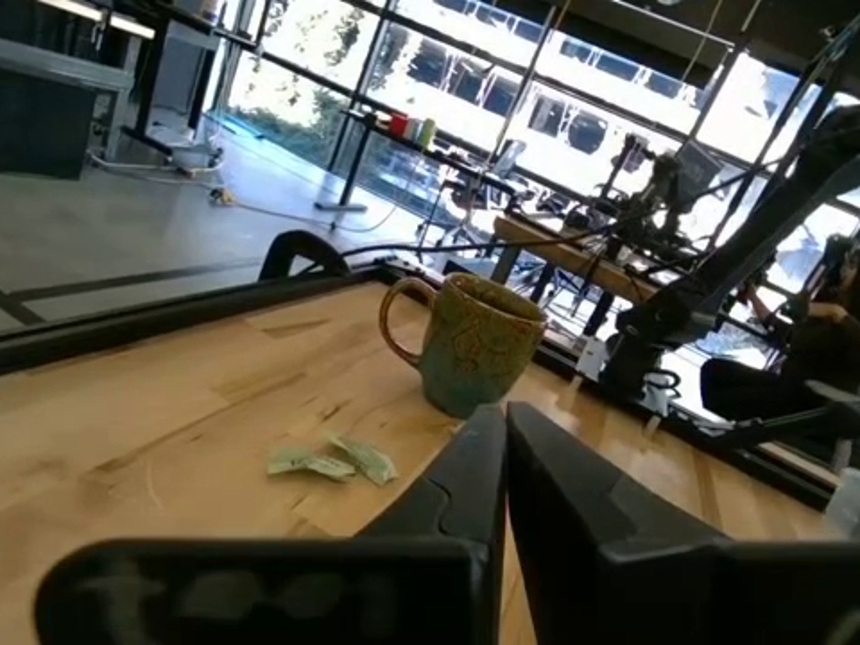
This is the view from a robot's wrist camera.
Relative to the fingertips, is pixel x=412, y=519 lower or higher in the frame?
lower

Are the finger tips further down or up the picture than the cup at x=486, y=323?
down

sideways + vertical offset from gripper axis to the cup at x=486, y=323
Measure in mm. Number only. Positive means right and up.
[13, -110]

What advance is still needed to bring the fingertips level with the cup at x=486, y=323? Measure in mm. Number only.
374

